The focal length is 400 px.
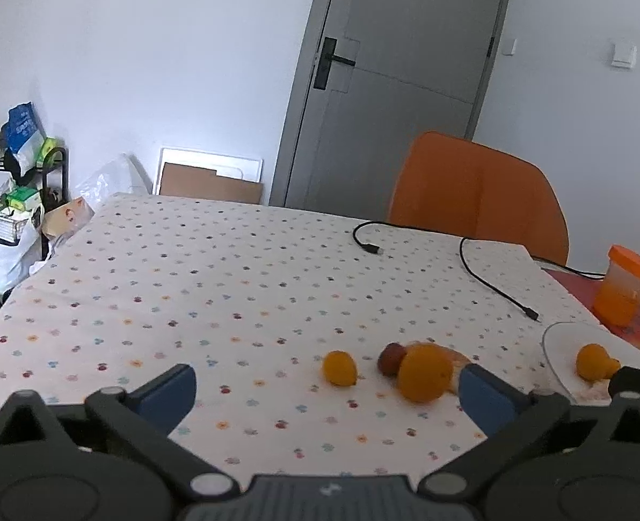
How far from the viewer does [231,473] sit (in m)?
0.202

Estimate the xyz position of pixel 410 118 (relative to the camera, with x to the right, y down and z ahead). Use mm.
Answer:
(422, -673, 1771)

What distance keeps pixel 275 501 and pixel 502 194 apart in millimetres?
961

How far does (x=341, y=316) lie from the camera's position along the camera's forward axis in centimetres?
37.8

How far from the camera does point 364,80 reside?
1.666 meters

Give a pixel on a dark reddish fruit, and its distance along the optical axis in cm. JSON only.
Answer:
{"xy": [390, 357], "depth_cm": 30.5}

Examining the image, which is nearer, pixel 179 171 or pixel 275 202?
pixel 179 171

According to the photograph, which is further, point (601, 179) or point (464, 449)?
point (601, 179)

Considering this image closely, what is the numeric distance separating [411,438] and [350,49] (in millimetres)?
1708

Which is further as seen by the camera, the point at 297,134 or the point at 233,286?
the point at 297,134

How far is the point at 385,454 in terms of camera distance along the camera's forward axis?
0.237 metres

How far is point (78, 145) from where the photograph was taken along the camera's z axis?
1.587 m

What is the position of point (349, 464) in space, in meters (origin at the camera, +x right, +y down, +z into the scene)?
(0.018, 0.126, 0.225)

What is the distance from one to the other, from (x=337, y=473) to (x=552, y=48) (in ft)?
5.597

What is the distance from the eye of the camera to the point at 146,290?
34.5 centimetres

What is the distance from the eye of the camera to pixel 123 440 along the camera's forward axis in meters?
0.070

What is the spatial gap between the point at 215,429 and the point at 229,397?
0.030 metres

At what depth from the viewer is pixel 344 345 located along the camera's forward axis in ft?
1.106
